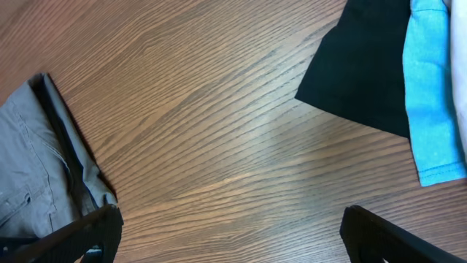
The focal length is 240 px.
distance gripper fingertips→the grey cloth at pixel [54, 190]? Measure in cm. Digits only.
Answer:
44
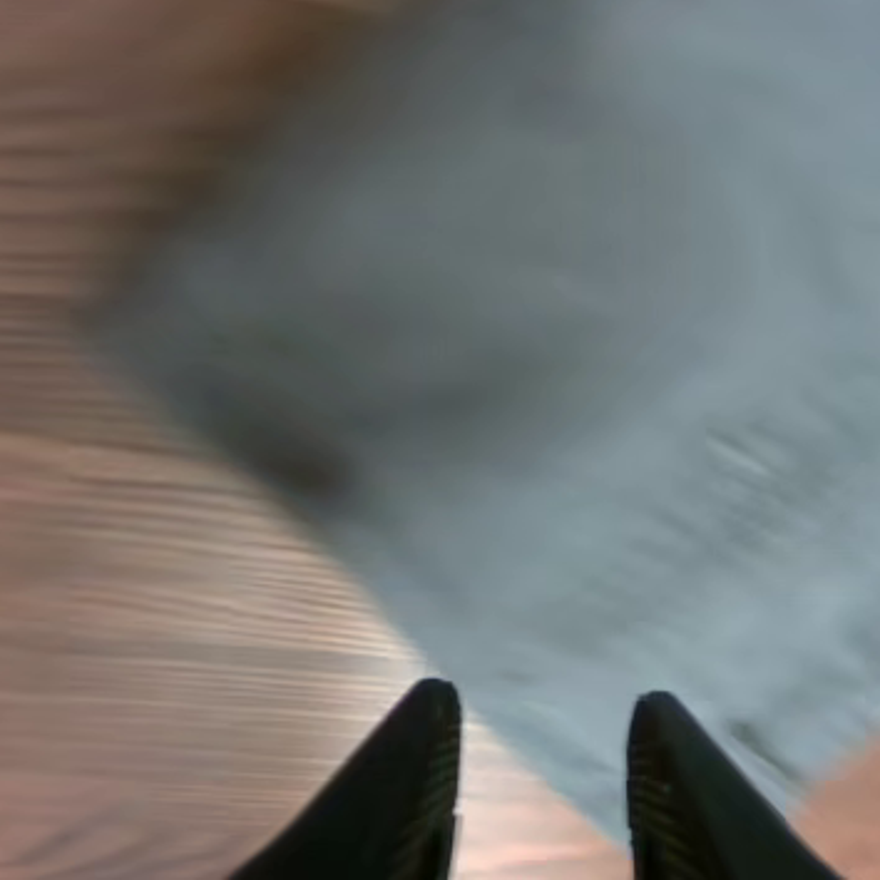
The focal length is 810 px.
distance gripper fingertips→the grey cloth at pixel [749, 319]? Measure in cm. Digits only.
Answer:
17
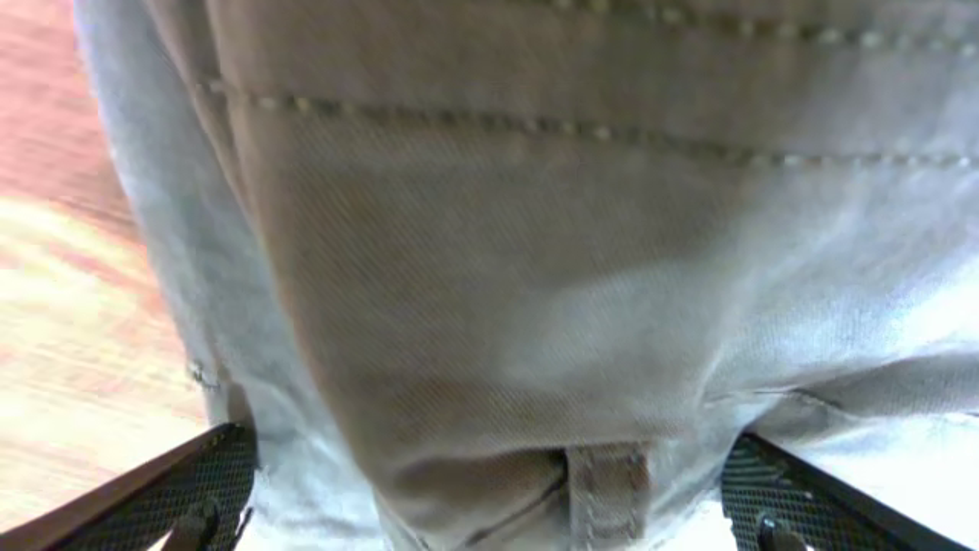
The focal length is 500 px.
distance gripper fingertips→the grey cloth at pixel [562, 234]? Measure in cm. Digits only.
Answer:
5
